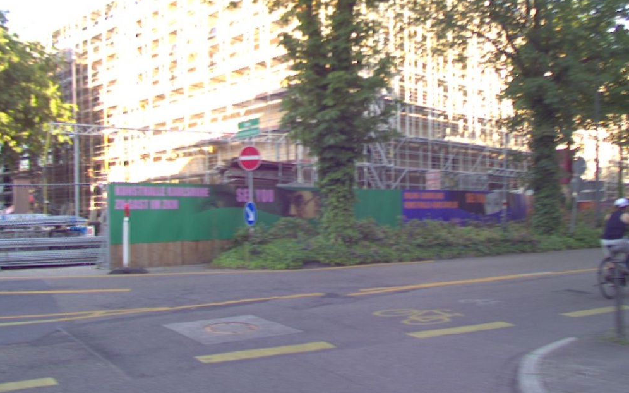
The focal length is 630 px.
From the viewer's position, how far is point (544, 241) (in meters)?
20.5

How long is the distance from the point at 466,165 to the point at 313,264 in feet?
116

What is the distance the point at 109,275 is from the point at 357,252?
19.4 feet

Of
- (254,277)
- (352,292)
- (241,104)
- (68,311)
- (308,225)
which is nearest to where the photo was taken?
(68,311)

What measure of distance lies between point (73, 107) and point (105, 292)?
4603 centimetres

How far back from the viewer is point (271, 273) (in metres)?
13.7

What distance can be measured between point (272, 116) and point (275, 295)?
29.2 metres

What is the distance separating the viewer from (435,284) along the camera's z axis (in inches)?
478

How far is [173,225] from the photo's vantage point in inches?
625

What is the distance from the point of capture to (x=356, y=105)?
16.9 meters

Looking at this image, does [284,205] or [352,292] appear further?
[284,205]

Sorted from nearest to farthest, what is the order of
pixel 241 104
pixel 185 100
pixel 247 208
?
pixel 247 208
pixel 241 104
pixel 185 100

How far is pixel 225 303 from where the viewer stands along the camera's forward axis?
31.2 feet

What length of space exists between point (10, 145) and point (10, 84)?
5.69 metres

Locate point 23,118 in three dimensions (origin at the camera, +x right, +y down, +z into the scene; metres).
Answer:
(-21.04, -5.48, 45.09)

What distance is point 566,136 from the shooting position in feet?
66.6

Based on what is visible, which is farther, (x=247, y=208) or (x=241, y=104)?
(x=241, y=104)

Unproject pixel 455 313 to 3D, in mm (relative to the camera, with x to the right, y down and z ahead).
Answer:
(1996, 1624, 8998)

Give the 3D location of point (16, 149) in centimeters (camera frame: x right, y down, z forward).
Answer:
(-2280, -347, 4758)

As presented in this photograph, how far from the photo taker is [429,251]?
677 inches

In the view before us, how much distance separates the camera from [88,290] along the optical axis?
1102 centimetres

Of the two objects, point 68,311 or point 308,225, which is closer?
point 68,311

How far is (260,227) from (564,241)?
10135 mm
